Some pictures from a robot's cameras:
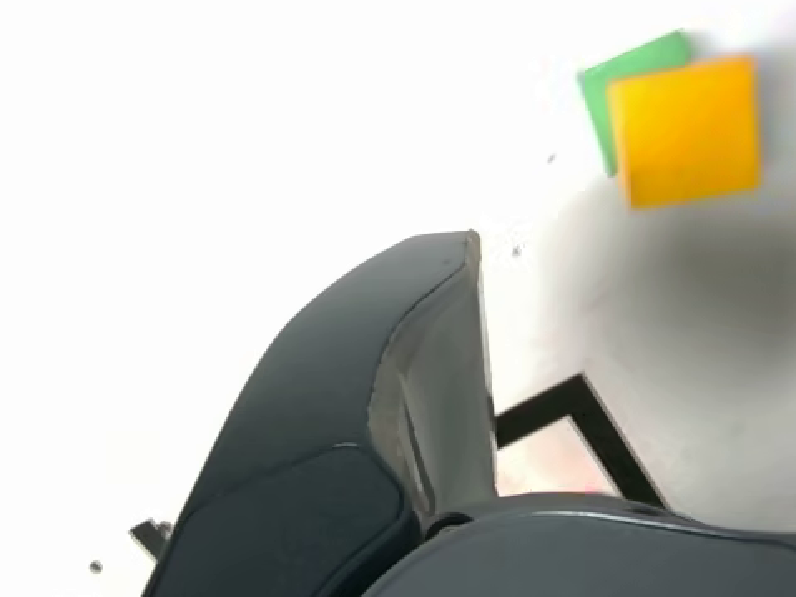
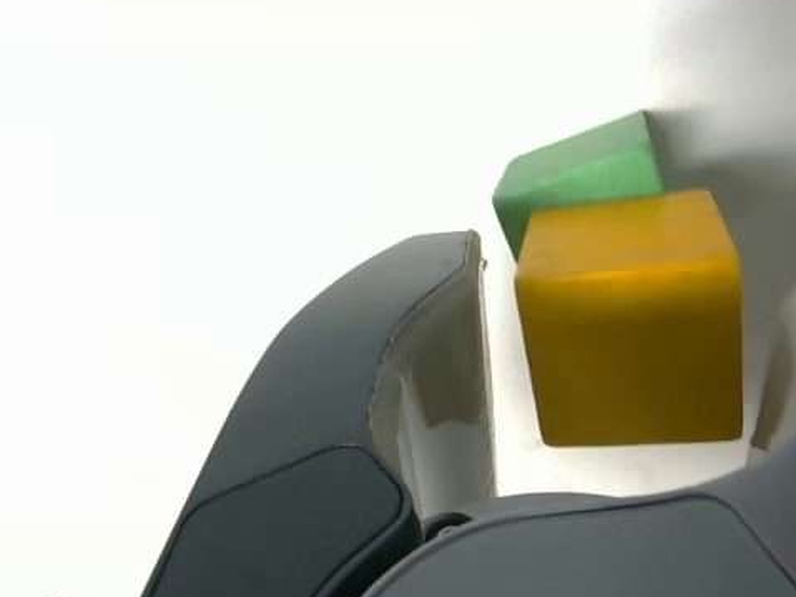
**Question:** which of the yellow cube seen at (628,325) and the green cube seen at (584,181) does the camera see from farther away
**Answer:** green cube

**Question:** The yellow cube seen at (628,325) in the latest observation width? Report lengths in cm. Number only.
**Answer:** 3.8

